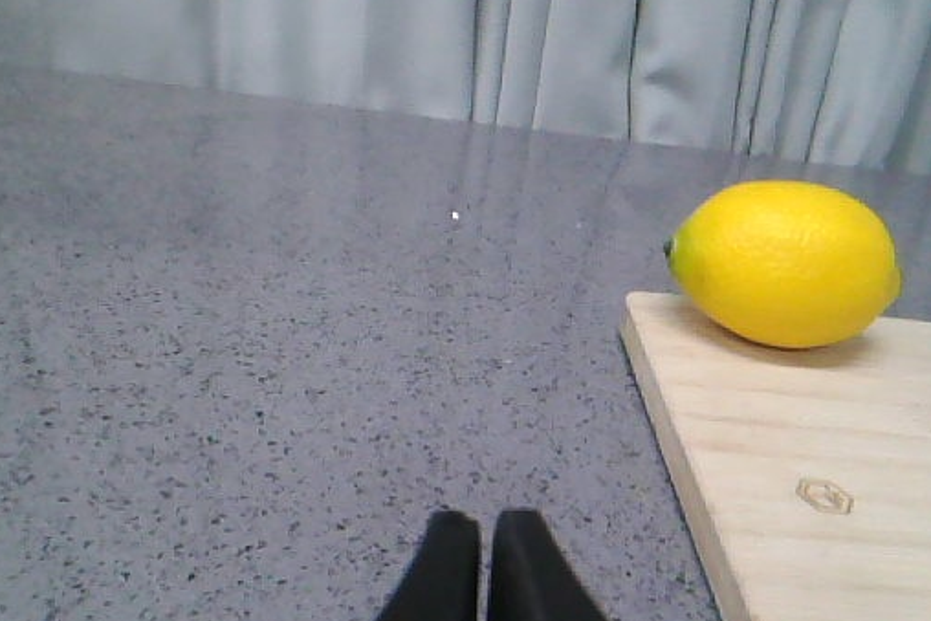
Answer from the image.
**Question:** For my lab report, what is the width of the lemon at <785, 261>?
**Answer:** 85 mm.

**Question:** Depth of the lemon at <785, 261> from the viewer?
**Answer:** 333 mm.

